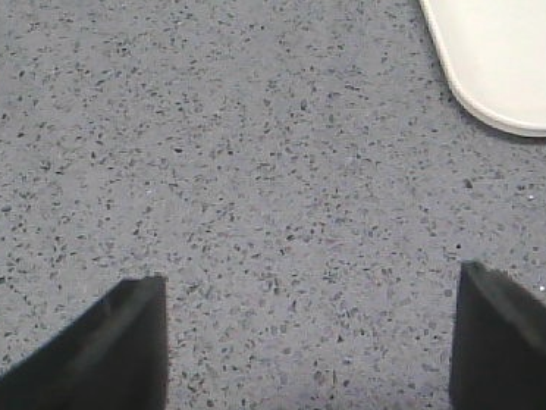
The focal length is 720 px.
Prompt: Estimate depth: the spot at (266,0).
Response: 336 mm.

Prompt: Depth reading at the spot at (138,28)?
Response: 329 mm.

Prompt: Please tell me the depth of the spot at (159,28) as seen from the camera.
Response: 329 mm.

